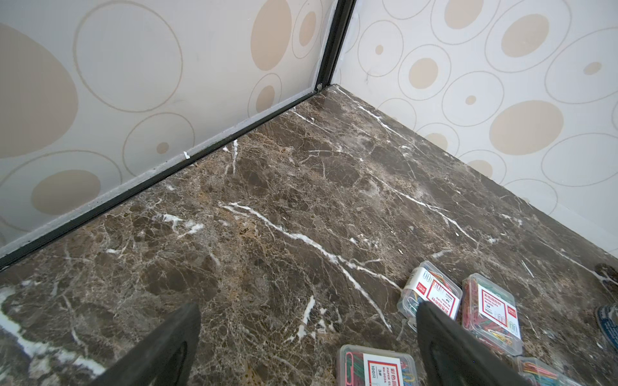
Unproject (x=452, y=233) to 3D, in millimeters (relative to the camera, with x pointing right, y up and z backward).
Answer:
(232, -61, -342)

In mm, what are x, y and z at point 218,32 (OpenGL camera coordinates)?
(-120, 202, -292)

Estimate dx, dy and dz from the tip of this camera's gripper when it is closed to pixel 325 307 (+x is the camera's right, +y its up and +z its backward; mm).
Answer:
(20, -63, -133)

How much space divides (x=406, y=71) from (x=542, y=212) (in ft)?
1.312

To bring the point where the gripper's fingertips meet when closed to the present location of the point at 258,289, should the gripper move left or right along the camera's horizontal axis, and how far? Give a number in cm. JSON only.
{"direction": "left", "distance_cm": 5.0}

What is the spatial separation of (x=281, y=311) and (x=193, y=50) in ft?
1.026

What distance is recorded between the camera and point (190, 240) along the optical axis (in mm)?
233

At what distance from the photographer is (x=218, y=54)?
31.1 centimetres

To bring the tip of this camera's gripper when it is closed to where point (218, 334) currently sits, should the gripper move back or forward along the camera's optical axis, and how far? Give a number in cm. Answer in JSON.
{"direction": "forward", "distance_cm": 9.6}

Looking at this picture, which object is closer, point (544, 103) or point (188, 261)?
point (188, 261)

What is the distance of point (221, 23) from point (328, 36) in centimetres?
31.4

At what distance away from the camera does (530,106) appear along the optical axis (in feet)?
1.359

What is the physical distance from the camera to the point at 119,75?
228 millimetres

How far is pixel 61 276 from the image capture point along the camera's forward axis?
18.7 cm

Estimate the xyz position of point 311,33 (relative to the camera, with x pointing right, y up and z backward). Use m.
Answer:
(0.011, 0.322, -0.467)

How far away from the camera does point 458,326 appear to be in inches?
3.08

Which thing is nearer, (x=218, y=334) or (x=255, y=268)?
(x=218, y=334)

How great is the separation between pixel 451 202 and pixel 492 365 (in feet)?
1.275

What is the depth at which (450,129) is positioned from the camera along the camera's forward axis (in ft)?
1.655

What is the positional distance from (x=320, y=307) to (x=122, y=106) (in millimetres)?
304

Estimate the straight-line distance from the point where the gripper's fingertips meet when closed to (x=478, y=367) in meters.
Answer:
0.060

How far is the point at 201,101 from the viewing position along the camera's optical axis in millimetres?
330

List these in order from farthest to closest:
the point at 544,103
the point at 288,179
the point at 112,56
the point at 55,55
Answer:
the point at 544,103
the point at 288,179
the point at 112,56
the point at 55,55

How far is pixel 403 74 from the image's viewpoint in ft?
1.640

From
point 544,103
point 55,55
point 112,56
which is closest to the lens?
point 55,55

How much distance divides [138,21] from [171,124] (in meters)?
0.120

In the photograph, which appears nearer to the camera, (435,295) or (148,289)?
(148,289)
